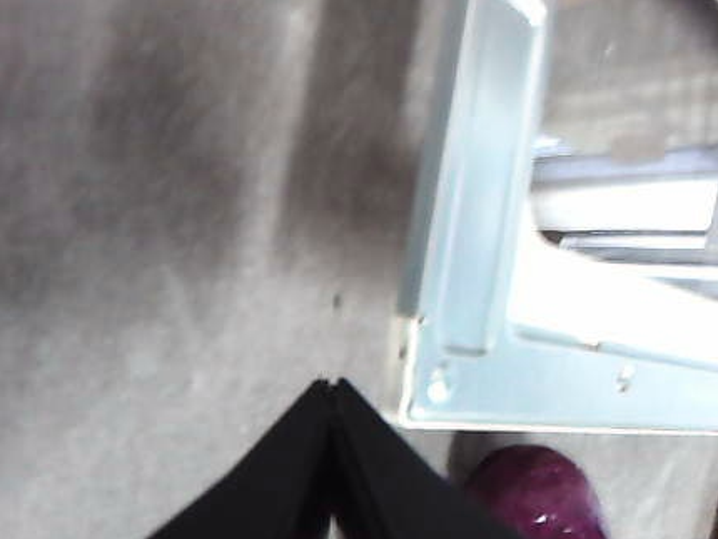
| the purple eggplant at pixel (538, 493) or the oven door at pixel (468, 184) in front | The oven door |
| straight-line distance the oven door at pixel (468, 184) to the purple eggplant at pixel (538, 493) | 0.113 m |
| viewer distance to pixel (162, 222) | 0.151 m |
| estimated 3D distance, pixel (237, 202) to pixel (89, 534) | 0.073 m |
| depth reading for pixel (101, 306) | 0.144 m |
